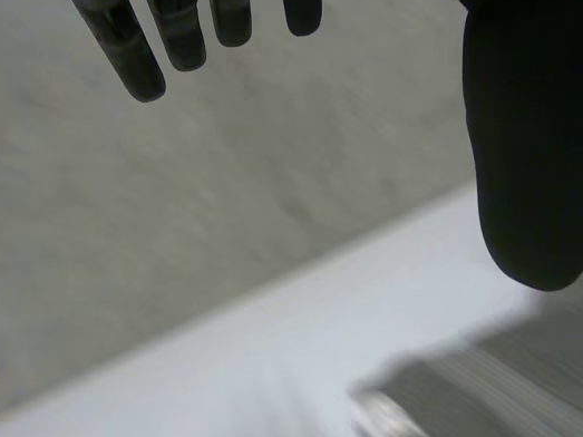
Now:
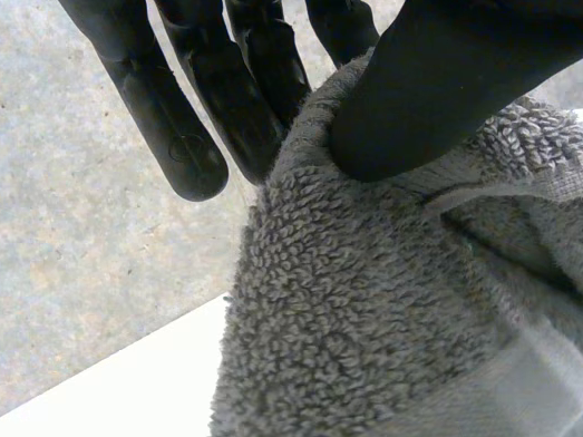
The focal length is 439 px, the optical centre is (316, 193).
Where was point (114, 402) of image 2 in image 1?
[125, 385]
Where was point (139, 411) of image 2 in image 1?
[151, 394]
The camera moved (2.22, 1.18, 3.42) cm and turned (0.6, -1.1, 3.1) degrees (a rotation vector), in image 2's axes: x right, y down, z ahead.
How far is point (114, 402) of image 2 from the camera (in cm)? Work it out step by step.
Match in image 1: (125, 385)
Lens distortion: small
Without the rotation = (125, 385) rotated by (-0.6, 1.1, -3.1) degrees = (145, 399)
Shift in x = 145 - 114 = 31 px
Pixels from centre = 145 - 316 = -171 px
Depth = (focal length * move right - pixels from centre * move ahead) / shift = (439 * 2.22 - (-171) * 3.42) / 31 = (974.58 - (-584.82)) / 31 = 1559.4 / 31 = 50.3 cm
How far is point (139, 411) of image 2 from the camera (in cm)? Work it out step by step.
Match in image 1: (151, 394)
Lens distortion: small
Without the rotation = (151, 394) rotated by (-0.6, 1.1, -3.1) degrees = (171, 407)
Shift in x = 171 - 139 = 32 px
Pixels from centre = 171 - 316 = -145 px
Depth = (focal length * move right - pixels from centre * move ahead) / shift = (439 * 2.22 - (-145) * 3.42) / 32 = (974.58 - (-495.9)) / 32 = 1470.48 / 32 = 46.0 cm
